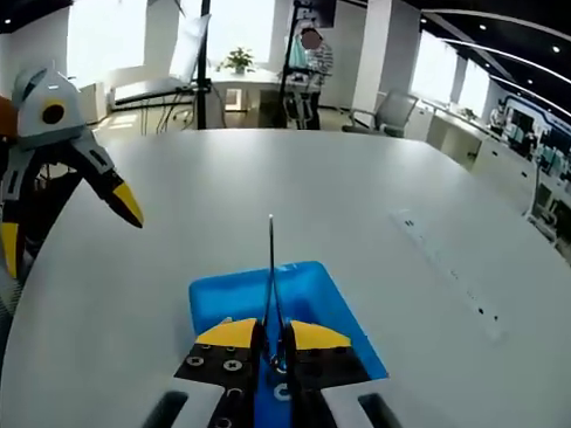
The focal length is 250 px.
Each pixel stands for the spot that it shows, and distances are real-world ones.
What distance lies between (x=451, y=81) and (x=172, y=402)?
6177 mm

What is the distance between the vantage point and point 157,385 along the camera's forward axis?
5.88 inches

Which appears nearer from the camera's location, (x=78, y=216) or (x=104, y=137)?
(x=78, y=216)

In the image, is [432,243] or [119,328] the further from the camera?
[432,243]

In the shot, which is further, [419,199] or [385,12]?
[385,12]

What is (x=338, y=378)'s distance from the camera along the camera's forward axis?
0.063 m

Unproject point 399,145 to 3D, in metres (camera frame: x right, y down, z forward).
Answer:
(0.411, -0.243, 0.798)

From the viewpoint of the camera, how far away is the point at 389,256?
32.3cm

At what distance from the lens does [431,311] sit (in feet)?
0.813

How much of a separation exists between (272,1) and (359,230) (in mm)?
4460

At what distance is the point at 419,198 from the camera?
48.2 cm

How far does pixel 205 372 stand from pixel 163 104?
4425 mm

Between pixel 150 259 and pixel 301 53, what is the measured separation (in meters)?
1.814

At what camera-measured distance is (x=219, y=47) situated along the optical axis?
10.647 ft

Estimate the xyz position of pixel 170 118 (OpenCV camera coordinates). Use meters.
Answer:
(-1.711, -1.425, 3.214)

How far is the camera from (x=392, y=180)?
53.4 centimetres

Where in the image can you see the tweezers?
[272,268]

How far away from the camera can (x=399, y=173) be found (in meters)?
0.578

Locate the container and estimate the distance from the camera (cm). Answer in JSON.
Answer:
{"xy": [240, 292], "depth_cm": 20.9}
